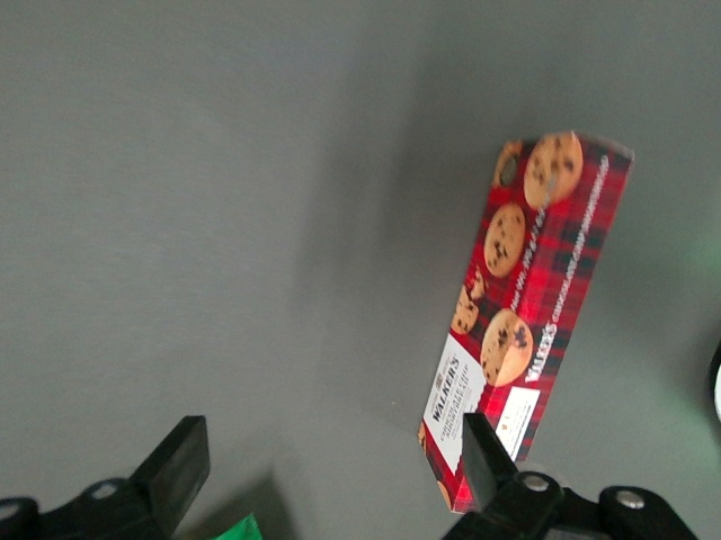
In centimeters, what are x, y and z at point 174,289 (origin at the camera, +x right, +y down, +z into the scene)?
(-12.8, 0.9, 29.3)

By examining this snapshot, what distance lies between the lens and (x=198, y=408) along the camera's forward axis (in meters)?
0.315

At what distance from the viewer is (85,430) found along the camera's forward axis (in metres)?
0.306

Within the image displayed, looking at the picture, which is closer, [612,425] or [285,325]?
[285,325]

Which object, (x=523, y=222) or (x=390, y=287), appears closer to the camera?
(x=523, y=222)

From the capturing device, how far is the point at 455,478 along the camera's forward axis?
273mm

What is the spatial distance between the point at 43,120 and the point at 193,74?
0.302ft

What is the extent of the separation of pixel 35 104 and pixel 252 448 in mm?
267

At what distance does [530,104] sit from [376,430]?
0.872ft

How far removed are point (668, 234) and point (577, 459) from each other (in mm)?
205

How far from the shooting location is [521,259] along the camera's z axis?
0.252 metres

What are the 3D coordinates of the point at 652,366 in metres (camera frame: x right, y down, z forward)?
(0.247, 0.077, 0.371)

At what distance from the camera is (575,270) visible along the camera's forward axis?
9.31 inches

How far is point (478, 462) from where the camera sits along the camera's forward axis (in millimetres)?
124

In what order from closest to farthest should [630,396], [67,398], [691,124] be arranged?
1. [67,398]
2. [691,124]
3. [630,396]

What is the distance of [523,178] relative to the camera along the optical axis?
0.268m

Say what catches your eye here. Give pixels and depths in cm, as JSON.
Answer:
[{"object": "tartan box", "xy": [530, 304], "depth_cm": 23.9}]

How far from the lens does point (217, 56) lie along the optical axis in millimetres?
265
